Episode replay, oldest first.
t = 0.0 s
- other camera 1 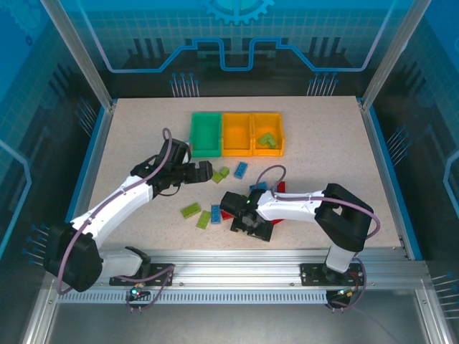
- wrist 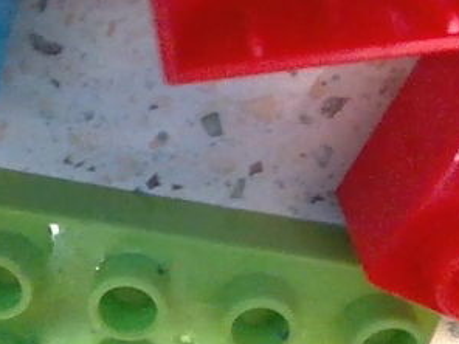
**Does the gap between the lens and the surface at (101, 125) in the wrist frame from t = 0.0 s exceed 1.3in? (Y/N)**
Y.

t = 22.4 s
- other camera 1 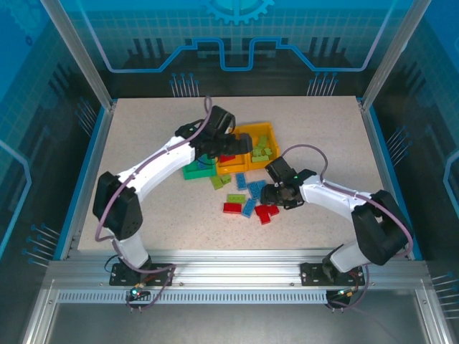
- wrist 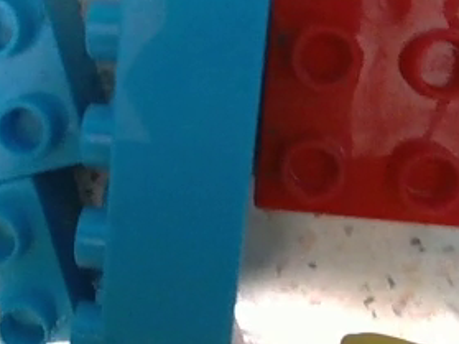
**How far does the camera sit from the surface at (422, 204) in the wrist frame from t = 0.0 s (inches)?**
2.4

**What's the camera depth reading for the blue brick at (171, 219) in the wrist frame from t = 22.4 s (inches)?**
3.5

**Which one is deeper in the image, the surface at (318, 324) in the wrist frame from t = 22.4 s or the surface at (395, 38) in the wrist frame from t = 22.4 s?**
surface at (318, 324) in the wrist frame from t = 22.4 s

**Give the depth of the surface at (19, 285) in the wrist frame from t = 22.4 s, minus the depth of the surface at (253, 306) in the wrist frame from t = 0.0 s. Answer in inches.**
1.3

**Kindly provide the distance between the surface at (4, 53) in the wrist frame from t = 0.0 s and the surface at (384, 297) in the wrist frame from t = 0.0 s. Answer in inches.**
2.1

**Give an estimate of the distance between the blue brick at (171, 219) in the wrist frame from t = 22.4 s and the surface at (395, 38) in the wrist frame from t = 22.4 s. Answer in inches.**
1.6

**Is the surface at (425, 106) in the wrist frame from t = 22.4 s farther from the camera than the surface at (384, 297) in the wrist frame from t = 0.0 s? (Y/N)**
Y.

